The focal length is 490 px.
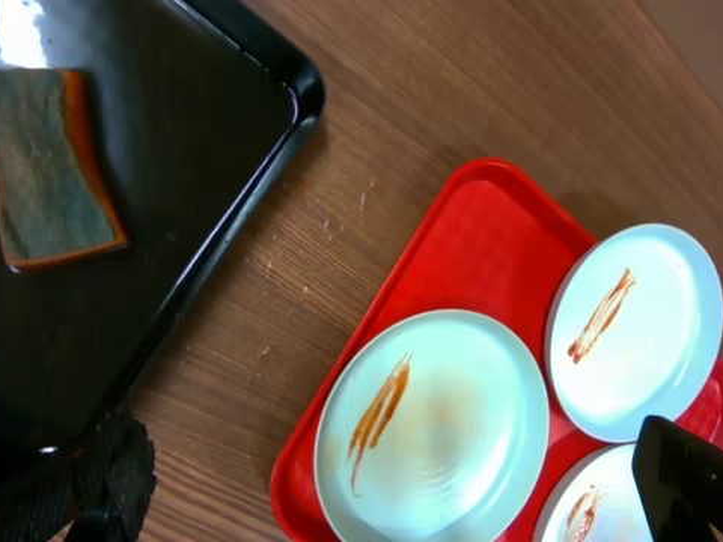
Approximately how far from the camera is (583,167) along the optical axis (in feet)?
1.307

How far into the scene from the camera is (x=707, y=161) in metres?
0.449

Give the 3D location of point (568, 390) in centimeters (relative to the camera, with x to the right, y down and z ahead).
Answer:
(16.9, 9.8, 38.8)

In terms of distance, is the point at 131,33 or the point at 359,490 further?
the point at 359,490

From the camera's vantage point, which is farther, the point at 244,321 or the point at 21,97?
the point at 244,321

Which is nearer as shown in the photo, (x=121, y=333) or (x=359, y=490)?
(x=121, y=333)

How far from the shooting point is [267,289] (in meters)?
0.315

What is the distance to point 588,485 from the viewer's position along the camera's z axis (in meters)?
0.405

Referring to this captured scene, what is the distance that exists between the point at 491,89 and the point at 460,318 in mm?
176

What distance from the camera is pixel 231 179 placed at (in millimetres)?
300

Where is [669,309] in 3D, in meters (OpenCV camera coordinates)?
(0.271, 0.034, 0.412)

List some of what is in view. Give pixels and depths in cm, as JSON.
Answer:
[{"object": "sponge", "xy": [38, 181], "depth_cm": 24.3}]

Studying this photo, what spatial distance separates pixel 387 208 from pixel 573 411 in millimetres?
223

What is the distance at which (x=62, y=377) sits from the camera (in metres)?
0.276

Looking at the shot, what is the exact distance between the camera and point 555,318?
0.368 m

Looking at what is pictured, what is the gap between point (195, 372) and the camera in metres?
0.302

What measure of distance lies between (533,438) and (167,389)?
0.868ft

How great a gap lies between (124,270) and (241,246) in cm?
6.6
